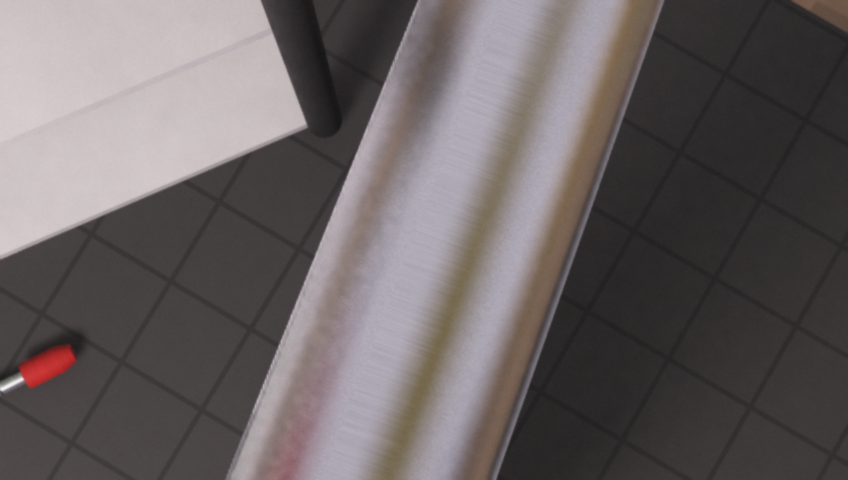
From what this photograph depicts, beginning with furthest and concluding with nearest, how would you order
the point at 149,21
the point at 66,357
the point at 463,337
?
the point at 66,357
the point at 149,21
the point at 463,337

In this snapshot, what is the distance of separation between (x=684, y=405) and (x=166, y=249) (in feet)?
0.85

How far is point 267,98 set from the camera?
2.631 feet

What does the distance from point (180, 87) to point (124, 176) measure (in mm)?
51

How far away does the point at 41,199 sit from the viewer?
79.6cm

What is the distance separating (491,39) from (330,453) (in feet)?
0.40

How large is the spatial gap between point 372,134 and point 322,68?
21.2cm

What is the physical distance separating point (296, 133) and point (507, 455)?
0.19 meters

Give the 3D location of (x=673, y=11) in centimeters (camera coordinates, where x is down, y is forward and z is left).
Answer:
(-11.2, 81.7, -12.3)

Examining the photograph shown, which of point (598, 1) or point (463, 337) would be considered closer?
point (463, 337)

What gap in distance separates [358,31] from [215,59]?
7.1 cm

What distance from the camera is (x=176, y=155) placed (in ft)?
2.62

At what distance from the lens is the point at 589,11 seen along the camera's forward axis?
0.46 meters

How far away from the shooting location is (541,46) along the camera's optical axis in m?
0.45

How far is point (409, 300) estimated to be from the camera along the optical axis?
43.0 centimetres

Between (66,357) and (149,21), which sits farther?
(66,357)

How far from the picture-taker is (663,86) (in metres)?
0.81

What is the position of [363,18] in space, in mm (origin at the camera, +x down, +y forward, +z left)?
(-109, 816, 30)

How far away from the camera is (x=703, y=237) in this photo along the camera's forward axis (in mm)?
804

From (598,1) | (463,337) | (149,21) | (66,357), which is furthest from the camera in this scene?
(66,357)

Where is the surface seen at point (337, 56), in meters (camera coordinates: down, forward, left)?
(-0.090, 0.814, 0.042)

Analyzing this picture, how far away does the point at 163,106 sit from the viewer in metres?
0.80
